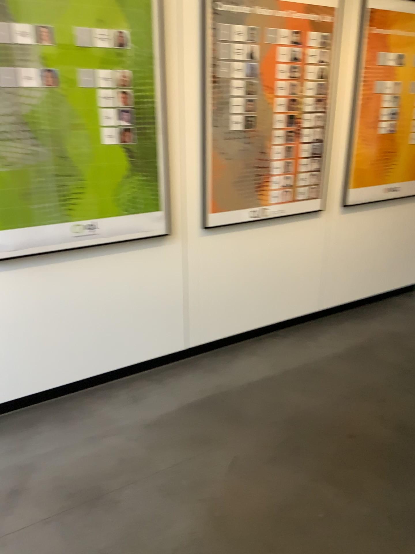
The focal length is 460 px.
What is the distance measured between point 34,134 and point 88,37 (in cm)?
49

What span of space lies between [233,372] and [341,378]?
0.64m

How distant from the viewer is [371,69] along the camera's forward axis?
2.92 metres

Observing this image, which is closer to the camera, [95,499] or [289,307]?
[95,499]

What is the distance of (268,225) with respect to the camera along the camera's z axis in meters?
2.92

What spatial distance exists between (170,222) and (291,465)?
1374 millimetres

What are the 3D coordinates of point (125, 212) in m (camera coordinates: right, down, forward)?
(-0.42, -0.30, 2.39)

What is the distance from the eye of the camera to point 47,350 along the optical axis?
8.00 ft

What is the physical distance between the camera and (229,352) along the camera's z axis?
3.01 metres

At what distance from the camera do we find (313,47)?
265 cm

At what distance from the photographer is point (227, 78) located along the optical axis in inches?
96.6

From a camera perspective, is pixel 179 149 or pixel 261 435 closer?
pixel 261 435

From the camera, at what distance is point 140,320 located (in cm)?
267

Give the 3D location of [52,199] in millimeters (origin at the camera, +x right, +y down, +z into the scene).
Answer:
(-732, -339, 2180)

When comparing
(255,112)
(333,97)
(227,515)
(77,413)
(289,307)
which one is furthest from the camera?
(289,307)

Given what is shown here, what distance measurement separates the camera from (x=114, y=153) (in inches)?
89.1

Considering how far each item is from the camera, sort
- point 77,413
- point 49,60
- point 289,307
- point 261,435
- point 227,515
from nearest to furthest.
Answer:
point 227,515
point 49,60
point 261,435
point 77,413
point 289,307

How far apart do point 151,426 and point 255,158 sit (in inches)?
62.5

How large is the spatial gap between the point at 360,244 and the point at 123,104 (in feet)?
6.68

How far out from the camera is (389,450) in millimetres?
2160

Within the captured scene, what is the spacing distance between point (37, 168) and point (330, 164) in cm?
184

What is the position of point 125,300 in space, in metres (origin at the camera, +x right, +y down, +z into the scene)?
(-0.46, 0.17, 2.58)
